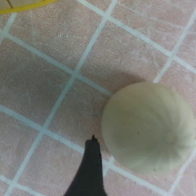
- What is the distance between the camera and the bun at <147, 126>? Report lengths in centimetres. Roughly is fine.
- It's about 14 cm away.
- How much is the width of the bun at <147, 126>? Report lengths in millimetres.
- Roughly 53 mm.
